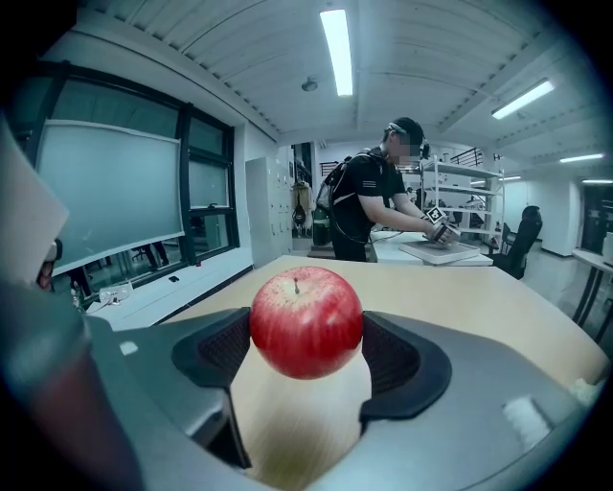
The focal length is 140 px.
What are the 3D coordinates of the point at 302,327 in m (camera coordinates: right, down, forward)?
(-0.003, 0.045, 0.068)

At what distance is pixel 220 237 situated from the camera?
2.253m

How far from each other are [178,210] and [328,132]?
3104 millimetres

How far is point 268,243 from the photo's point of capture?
2.235m

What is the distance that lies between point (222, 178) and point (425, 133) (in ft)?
13.616

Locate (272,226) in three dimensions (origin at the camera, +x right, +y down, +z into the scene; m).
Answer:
(-0.545, -0.216, 2.235)

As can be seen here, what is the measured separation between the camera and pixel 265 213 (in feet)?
7.033

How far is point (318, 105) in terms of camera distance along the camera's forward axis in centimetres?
198.5

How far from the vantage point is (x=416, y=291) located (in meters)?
0.324

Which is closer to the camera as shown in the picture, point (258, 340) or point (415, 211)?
point (258, 340)

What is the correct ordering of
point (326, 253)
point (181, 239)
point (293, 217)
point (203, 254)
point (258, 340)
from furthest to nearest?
1. point (293, 217)
2. point (326, 253)
3. point (203, 254)
4. point (181, 239)
5. point (258, 340)

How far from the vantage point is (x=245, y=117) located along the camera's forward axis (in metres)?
1.881

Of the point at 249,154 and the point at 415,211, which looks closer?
the point at 415,211

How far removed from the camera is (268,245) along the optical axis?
224.2 cm

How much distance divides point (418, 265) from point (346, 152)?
7007mm

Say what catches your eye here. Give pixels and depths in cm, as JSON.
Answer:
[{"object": "round red apple", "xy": [306, 321], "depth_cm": 6.8}]

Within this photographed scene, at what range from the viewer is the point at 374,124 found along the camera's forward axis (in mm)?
2386

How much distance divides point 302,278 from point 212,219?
8.150 ft
